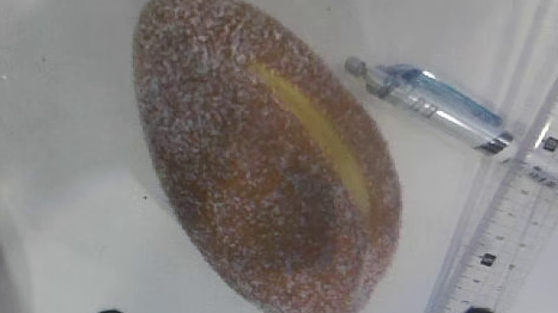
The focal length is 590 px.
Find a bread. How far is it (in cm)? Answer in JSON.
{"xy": [259, 158], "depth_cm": 14.4}
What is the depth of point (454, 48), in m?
0.21
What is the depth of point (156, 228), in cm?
20.5
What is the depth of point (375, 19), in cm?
20.2
